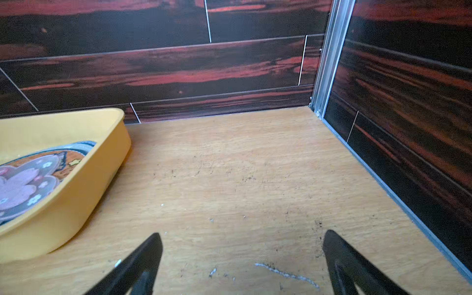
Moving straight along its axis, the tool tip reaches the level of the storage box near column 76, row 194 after nine centimetres.
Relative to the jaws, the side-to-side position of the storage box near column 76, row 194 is nineteen centimetres left.
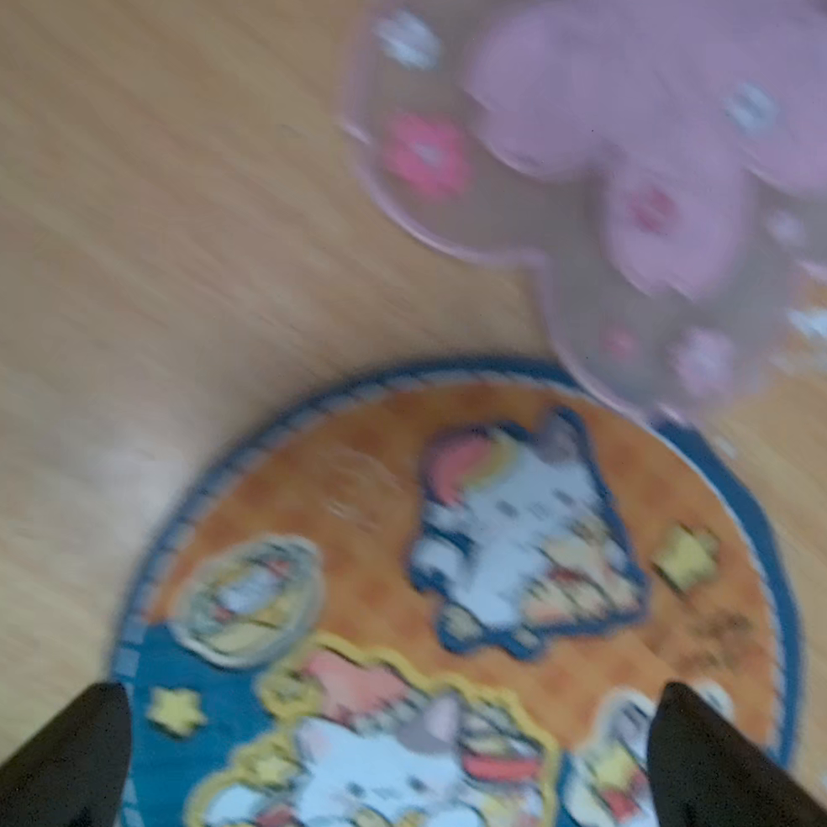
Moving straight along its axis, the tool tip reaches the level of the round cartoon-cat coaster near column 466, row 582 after four centimetres.
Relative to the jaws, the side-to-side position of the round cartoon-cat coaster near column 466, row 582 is three centimetres right.
